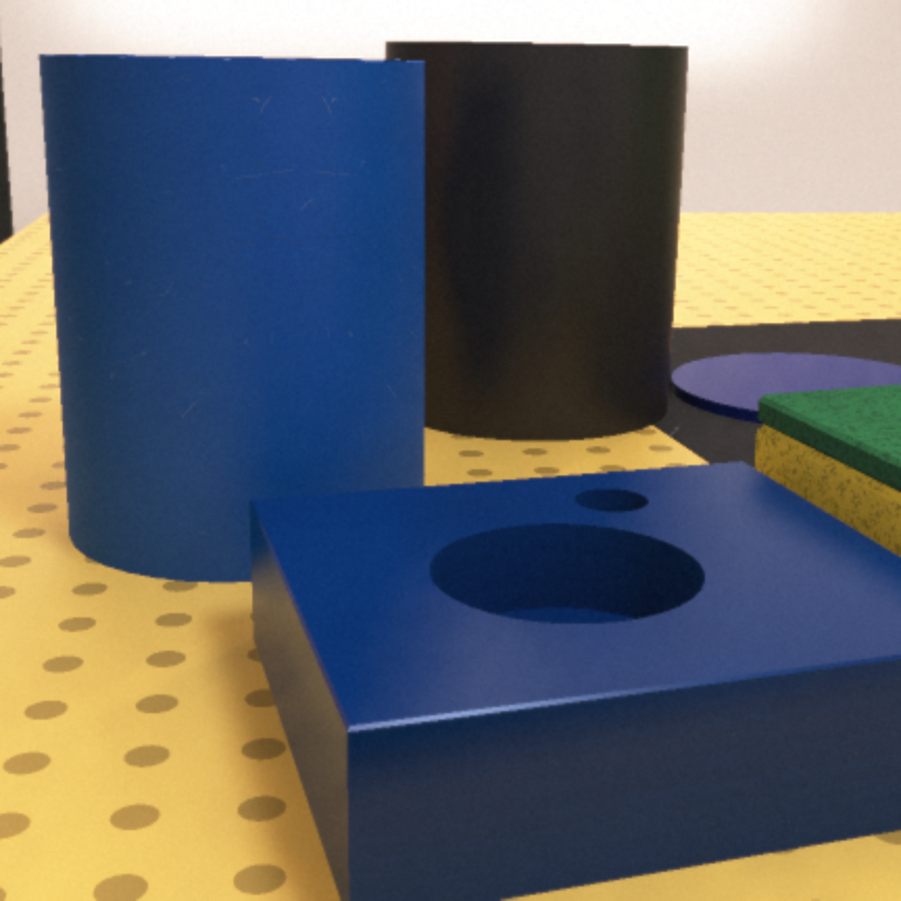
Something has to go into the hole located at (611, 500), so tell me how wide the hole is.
0.014 m
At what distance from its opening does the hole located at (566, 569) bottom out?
0.017 m
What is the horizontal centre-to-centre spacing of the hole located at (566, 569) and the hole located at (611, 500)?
0.039 m
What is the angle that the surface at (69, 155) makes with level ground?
90 deg
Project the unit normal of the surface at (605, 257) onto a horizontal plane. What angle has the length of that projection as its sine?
89 deg
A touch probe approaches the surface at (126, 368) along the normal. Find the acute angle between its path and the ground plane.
0 deg
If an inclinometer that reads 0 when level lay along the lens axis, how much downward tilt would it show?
16 deg
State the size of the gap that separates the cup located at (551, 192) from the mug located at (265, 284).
0.016 m
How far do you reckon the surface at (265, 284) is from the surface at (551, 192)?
0.129 m
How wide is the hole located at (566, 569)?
0.046 m
